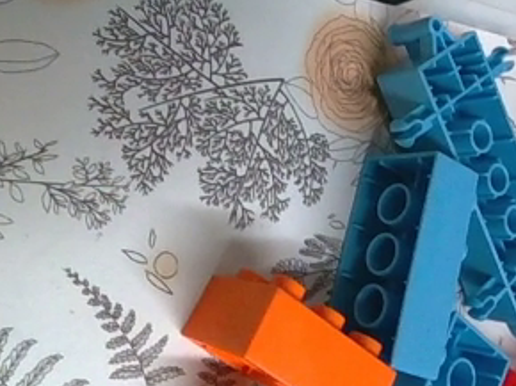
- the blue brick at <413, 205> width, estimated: 3.6 cm.
